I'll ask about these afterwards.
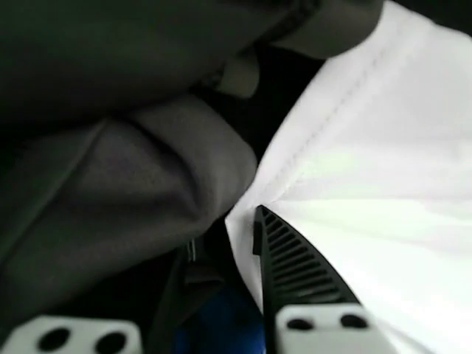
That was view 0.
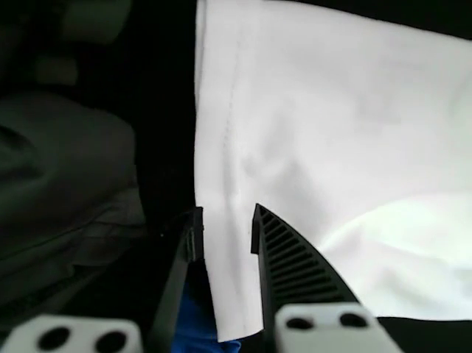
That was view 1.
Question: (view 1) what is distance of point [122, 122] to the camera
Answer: Roughly 13.6 centimetres from the viewpoint.

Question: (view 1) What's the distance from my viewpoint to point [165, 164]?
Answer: 14.3 centimetres, roughly.

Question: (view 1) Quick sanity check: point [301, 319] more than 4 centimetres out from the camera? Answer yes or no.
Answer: Yes

